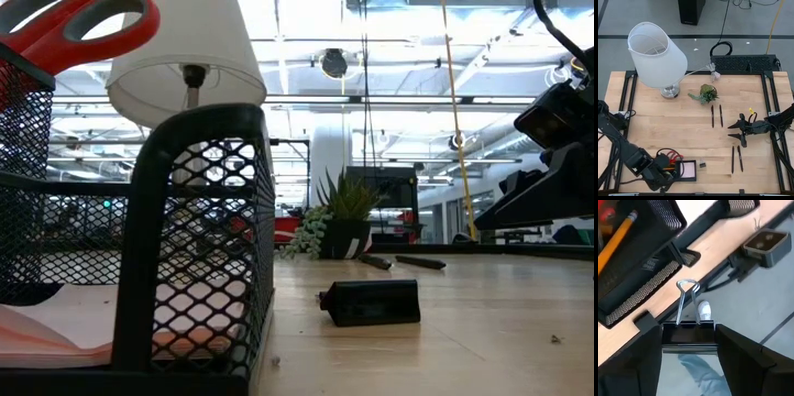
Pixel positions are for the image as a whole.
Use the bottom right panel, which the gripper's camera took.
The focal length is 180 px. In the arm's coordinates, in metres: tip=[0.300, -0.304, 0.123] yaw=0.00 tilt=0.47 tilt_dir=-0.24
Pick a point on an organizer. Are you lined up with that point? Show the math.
Organizer: pixel (639, 286)
Where the gripper would land: (687, 330)
Gap right in the picture ≈ 0.004 m
Gap up in the picture ≈ -0.013 m (measured in the arm's xy plane; from this camera angle, the point appears above the landing spot)
Picture right, in the arm's axes = (cos(yaw), sin(yaw)) = (cos(0.00), sin(0.00)) = (1.000, 0.000)
Picture up, in the arm's axes = (-sin(yaw), cos(yaw)) = (0.000, 1.000)
Move = gap right * picture right + gap up * picture up = 0.004 * (1.000, 0.000) + (-0.013) * (0.000, 1.000) = (0.004, -0.013) m
New position = tip + move = (0.300, -0.304) + (0.004, -0.013) = (0.304, -0.317) m
Length of the move = sqrt(0.004^2 + (-0.013)^2) = 0.014 m
Lined up (within 0.02 m)? 0.014 < 0.02, so yes
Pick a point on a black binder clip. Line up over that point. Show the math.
Black binder clip: pixel (689, 334)
Where the gripper would land: (687, 330)
Gap right in the picture ≈ -0.004 m
Gap up in the picture ≈ 0.004 m
Picture right, in the arm's axes = (cos(yaw), sin(yaw)) = (cos(0.00), sin(0.00)) = (1.000, 0.000)
Picture up, in the arm's axes = (-sin(yaw), cos(yaw)) = (0.000, 1.000)
Move = gap right * picture right + gap up * picture up = -0.004 * (1.000, 0.000) + 0.004 * (0.000, 1.000) = (-0.004, 0.004) m
New position = tip + move = (0.300, -0.304) + (-0.004, 0.004) = (0.296, -0.300) m
Length of the move = sqrt((-0.004)^2 + 0.004^2) = 0.006 m
Lined up before moving (within 0.02 m)? 0.006 < 0.02, so yes
